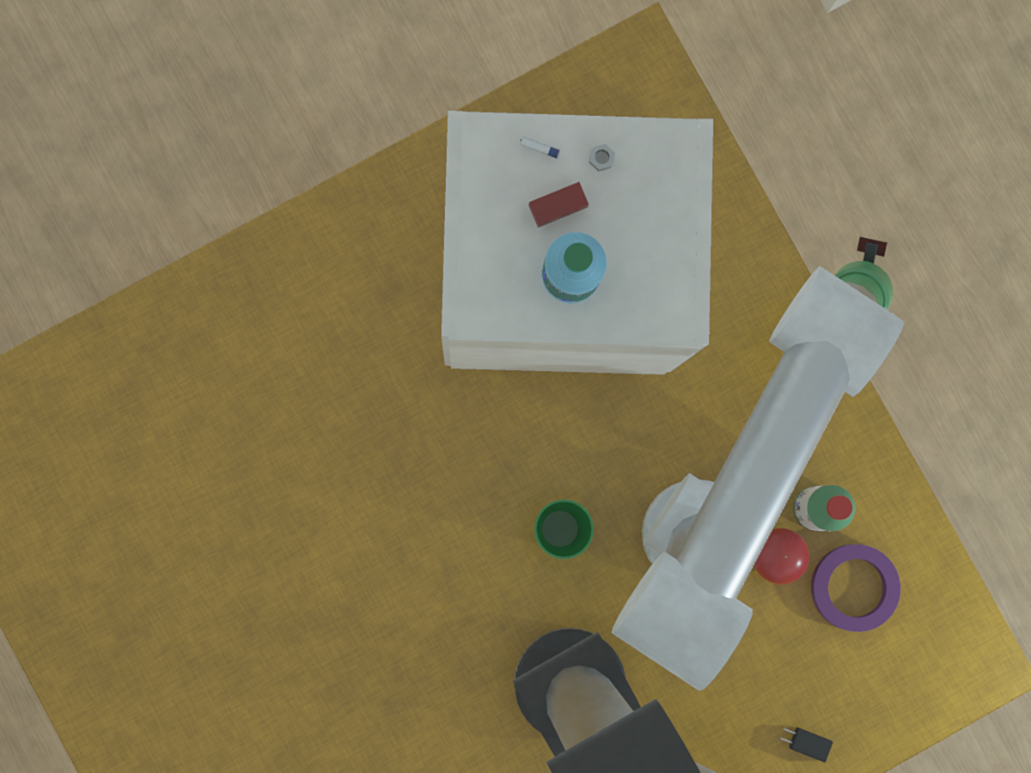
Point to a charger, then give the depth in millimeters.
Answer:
(809, 744), 2497 millimeters

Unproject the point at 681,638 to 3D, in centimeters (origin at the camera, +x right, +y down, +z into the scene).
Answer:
(17.9, 27.1, 208.7)

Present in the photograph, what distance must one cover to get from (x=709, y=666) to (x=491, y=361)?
1.711 feet

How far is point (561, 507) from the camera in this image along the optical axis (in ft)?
8.15

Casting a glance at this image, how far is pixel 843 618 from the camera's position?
251.0 centimetres

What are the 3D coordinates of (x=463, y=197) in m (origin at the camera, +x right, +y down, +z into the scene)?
(-0.058, -0.210, 2.152)

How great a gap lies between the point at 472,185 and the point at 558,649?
66.1cm

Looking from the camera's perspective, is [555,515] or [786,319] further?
[555,515]

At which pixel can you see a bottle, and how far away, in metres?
(824, 508), 2.394 metres

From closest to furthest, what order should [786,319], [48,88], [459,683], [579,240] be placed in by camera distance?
1. [579,240]
2. [786,319]
3. [459,683]
4. [48,88]

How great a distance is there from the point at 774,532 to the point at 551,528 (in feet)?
0.95

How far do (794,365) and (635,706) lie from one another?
45.1cm

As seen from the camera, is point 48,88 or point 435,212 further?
point 48,88

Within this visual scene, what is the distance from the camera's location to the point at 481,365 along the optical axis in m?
2.48

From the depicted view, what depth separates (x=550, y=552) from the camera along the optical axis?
7.967 ft

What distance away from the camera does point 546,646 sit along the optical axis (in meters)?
2.49

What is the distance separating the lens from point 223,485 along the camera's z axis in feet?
8.28

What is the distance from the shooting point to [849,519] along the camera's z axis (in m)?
2.41

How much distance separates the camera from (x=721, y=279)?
2.56 m
